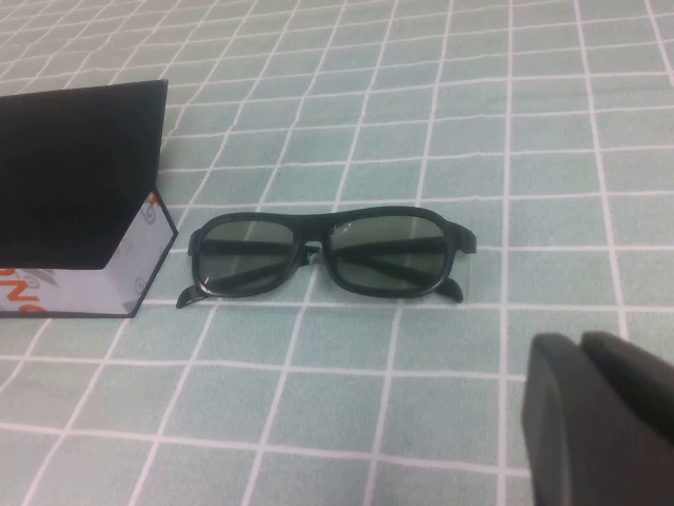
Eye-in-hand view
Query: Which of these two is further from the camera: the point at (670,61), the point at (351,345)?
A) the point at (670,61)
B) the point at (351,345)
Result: A) the point at (670,61)
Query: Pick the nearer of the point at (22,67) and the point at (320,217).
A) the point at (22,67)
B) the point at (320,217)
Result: B) the point at (320,217)
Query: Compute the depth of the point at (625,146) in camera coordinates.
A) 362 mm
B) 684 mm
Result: A) 362 mm
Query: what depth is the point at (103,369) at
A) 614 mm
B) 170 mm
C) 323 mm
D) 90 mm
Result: C) 323 mm
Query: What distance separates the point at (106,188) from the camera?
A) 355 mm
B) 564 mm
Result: A) 355 mm
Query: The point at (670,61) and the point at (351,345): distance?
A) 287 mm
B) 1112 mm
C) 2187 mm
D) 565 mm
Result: A) 287 mm
